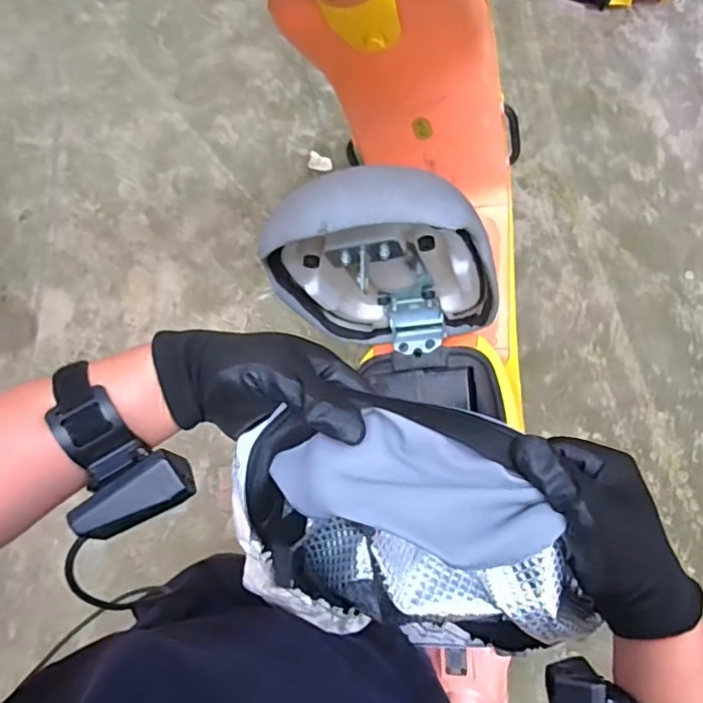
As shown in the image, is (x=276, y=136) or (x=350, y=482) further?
(x=276, y=136)

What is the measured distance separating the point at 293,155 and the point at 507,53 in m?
0.746

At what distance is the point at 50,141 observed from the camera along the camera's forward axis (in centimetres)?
177.0

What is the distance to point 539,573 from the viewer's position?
0.343 m

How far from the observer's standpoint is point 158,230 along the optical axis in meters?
1.661

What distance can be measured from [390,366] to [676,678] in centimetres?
61.8

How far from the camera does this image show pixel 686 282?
5.222 ft

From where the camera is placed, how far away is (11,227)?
1728 millimetres

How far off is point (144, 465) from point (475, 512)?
0.200 meters

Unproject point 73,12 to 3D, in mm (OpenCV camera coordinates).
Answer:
(-890, -1089, 1873)

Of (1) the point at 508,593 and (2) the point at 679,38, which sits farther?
(2) the point at 679,38

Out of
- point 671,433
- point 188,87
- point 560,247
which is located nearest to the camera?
point 671,433

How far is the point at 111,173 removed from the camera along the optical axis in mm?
1736

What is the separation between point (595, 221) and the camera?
1.647 meters

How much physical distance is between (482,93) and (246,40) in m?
1.097

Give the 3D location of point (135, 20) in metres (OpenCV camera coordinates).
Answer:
(-0.706, -1.081, 1.896)

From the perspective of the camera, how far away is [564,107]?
1.728 m

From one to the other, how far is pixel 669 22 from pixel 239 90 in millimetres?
1401

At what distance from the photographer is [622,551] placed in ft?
1.036

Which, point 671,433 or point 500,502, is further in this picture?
point 671,433

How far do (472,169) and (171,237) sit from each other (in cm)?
90.0

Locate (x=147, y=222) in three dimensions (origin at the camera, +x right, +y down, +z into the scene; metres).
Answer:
(-0.593, -0.375, 1.671)

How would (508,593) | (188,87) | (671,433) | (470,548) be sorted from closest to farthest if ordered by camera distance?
1. (470,548)
2. (508,593)
3. (671,433)
4. (188,87)
